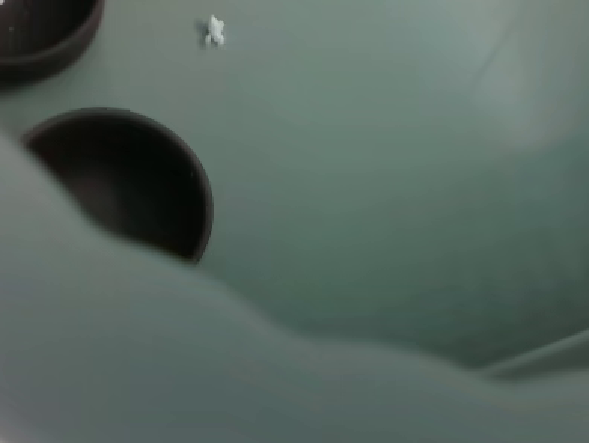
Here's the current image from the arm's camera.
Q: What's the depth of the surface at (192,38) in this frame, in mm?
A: It's roughly 256 mm from the lens.
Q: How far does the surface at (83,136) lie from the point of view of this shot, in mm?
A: It's roughly 222 mm from the lens.
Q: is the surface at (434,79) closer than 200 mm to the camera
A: No.
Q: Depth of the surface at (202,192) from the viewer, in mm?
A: Estimated at 215 mm.
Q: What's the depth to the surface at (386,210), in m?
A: Estimated at 0.252 m.
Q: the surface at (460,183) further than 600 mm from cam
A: No.
